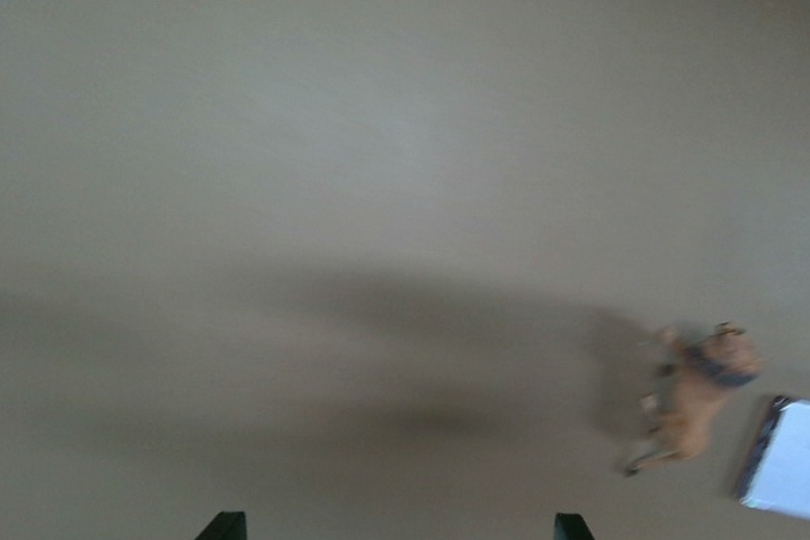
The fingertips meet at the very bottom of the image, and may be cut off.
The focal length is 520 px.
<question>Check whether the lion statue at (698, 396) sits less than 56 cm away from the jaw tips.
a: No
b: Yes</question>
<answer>b</answer>
